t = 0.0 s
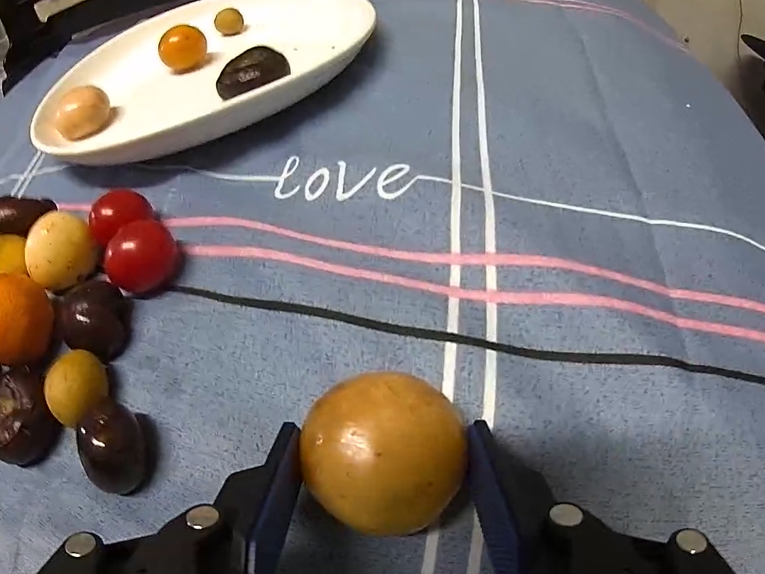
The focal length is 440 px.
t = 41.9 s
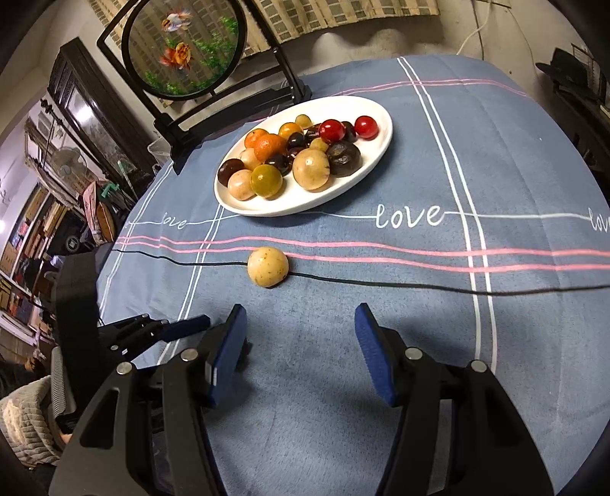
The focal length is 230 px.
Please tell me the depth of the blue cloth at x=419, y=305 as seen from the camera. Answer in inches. ~6.1 inches
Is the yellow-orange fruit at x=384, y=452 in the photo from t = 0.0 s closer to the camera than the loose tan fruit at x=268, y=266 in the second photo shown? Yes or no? yes
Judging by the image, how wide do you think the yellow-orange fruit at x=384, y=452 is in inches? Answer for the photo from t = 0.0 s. ~1.7 inches
